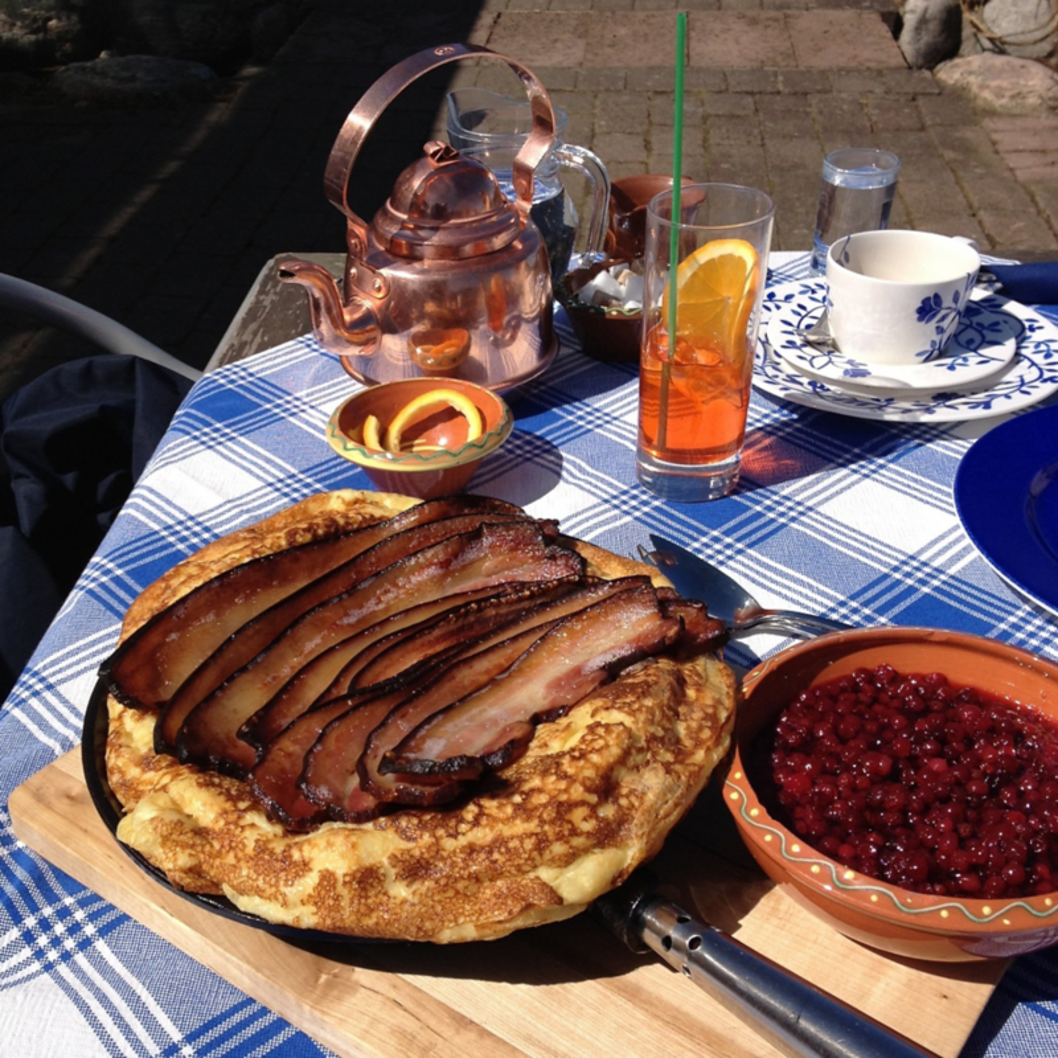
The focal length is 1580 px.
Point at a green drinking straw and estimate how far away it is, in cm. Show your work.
Position in the image: (673, 221)
Edge pixels: (661, 447), (681, 11)
Size in the image = √((681 - 661)² + (447 - 11)²) = 436 px
Real size ≈ 19.7 cm
Depth = focal length · real size / size in the image = 1580 · 19.7 / 436 = 71.4 cm
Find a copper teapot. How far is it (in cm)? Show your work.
Position in the image: (438, 255)
Edge pixels: (433, 374), (446, 46)
Size in the image = √((446 - 433)² + (374 - 46)²) = 328 px
Real size ≈ 17.6 cm
Depth = focal length · real size / size in the image = 1580 · 17.6 / 328 = 84.8 cm
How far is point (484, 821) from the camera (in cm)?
58.6
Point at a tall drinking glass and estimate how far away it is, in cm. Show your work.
Position in the image: (705, 337)
Edge pixels: (681, 501), (716, 184)
Size in the image = √((716 - 681)² + (501 - 184)²) = 319 px
Real size ≈ 15.6 cm
Depth = focal length · real size / size in the image = 1580 · 15.6 / 319 = 77.3 cm
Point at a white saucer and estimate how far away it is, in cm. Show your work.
Position in the image: (942, 372)
Edge pixels: (767, 332), (1013, 356)
Size in the image = √((1013 - 767)² + (356 - 332)²) = 247 px
Real size ≈ 13.5 cm
Depth = focal length · real size / size in the image = 1580 · 13.5 / 247 = 86.4 cm
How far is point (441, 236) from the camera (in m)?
0.84
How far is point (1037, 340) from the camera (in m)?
0.88
